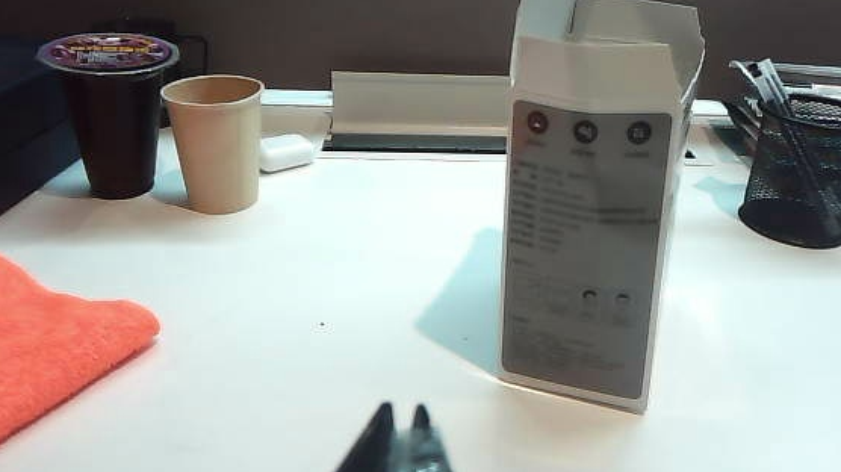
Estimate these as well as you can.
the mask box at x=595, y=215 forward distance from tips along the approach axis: 0.20 m
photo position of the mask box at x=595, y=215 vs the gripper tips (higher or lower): higher
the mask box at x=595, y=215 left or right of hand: right
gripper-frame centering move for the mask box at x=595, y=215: 0.07 m right, 0.10 m down
